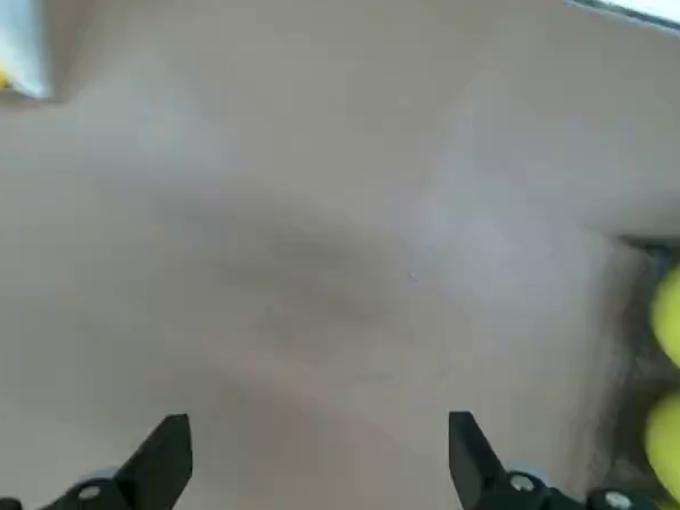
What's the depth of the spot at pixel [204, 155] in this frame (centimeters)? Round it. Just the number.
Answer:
48
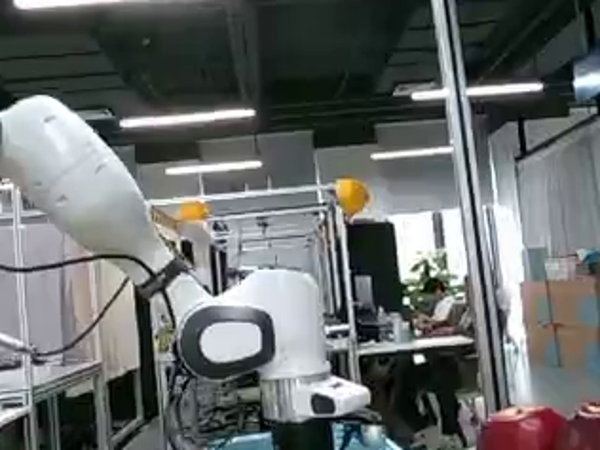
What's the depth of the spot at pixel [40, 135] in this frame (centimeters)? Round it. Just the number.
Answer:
76
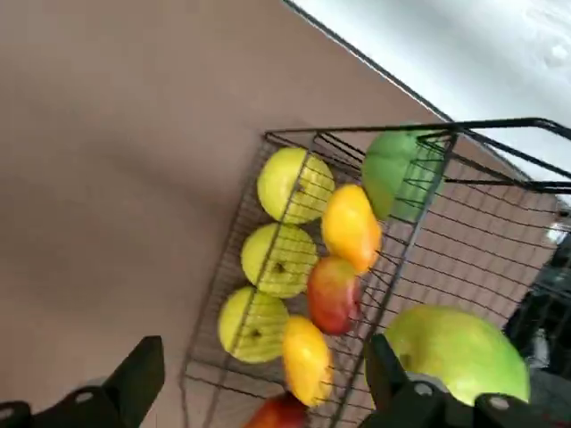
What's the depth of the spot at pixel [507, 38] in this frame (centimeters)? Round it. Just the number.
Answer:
59
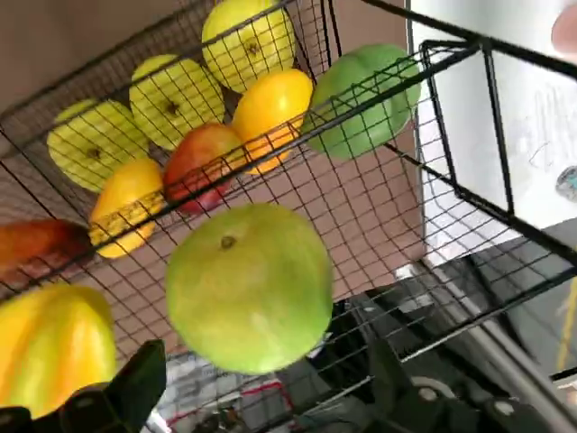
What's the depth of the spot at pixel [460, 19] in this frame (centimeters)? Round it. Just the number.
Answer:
52
